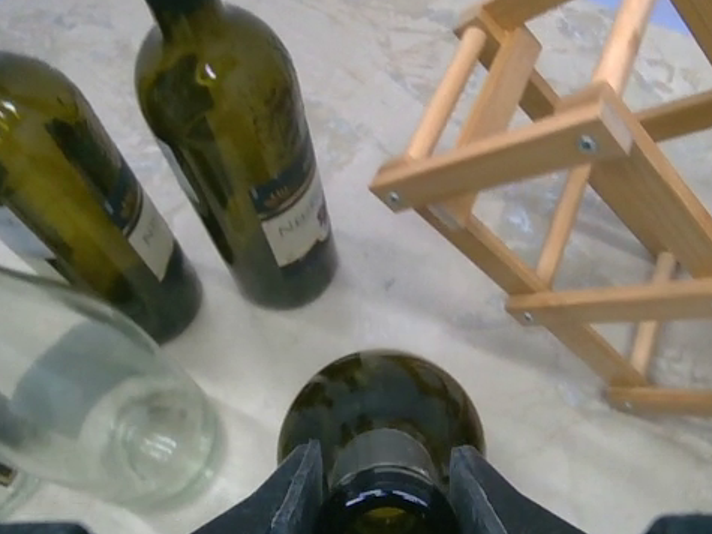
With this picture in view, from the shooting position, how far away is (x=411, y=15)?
586 mm

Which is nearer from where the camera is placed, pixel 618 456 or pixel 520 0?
pixel 520 0

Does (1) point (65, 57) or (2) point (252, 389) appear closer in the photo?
(2) point (252, 389)

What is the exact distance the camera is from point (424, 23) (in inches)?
22.86

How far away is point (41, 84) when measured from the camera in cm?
29.2

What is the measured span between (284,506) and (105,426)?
0.235 m

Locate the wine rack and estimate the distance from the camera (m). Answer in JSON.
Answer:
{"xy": [592, 129], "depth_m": 0.214}

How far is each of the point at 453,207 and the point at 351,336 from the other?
172mm

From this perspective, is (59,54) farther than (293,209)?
Yes

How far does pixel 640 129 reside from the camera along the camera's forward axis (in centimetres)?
22.4

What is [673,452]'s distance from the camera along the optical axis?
0.386 m

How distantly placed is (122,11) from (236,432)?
42.0cm

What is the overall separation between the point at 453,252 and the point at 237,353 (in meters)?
0.167

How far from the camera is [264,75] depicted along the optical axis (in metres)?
0.292

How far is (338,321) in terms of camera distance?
1.477 ft

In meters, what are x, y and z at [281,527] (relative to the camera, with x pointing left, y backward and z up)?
(0.010, -0.088, -0.036)

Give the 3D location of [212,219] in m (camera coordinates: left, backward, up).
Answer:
(0.077, -0.358, 0.025)

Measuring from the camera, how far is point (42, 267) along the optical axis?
0.349m
